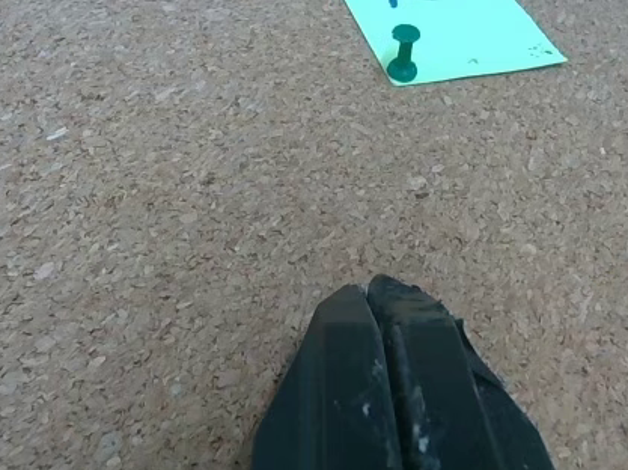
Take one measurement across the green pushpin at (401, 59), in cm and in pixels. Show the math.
Physical size ≈ 1.3 cm
Opposite edges: (400, 82), (405, 25)
Size in the image = √((405 − 400)² + (82 − 25)²) = 57 px
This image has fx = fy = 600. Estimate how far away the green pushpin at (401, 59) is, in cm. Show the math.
Distance = focal length × physical size / size in the image = 600 × 1.3 / 57 = 13.7 cm
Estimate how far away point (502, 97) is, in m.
0.148
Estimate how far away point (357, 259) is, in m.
0.113
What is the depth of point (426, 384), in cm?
6.8
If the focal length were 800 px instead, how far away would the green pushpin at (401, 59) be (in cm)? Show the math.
Distance = focal length × physical size / size in the image = 800 × 1.3 / 57 = 18.2 cm
